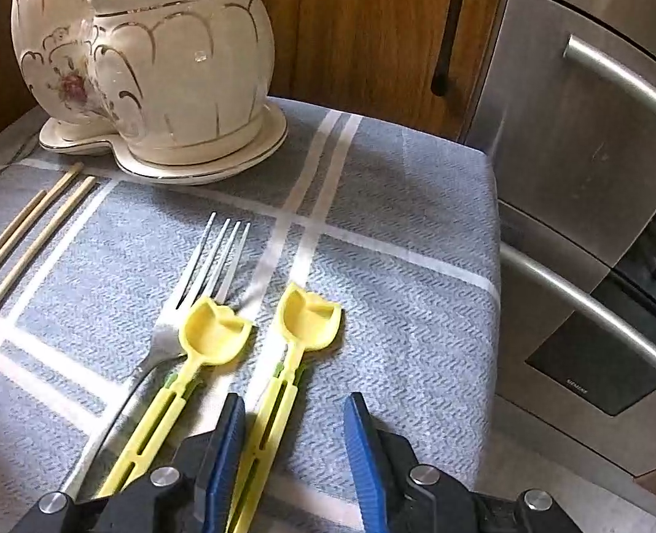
what is distance of the spot at 140,116 to the camera
Measure in mm. Leave out the unit.
145

what is distance of the spot at 583,155 to the camera
Measure in mm. Leave out the unit.
270

what is distance of the spot at 588,232 to the camera
Measure in mm. Leave out the unit.
312

what is distance of the spot at 175,153 to the camera
Measure in mm. Leave out the unit.
168

what is distance of the spot at 228,282 to the camera
Measure in mm. Leave out the unit.
149

what is distance of the spot at 127,519 to the camera
Measure in mm. Leave out the unit.
53

What depth would a depth sensor at the camera report for the spot at 137,147? Measure in mm. Leave out the unit.
168

Say how far the spot at 175,153 is from the spot at 583,155. Measure in mm. Leave out the unit.
319

